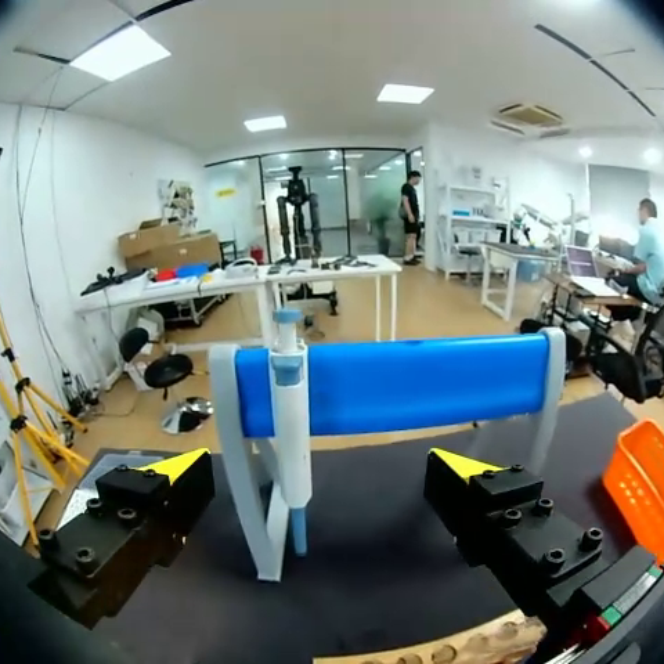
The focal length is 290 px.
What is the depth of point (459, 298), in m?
3.29
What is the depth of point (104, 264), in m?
2.28
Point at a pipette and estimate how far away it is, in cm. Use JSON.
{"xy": [291, 443], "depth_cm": 18.6}
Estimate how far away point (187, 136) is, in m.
3.37
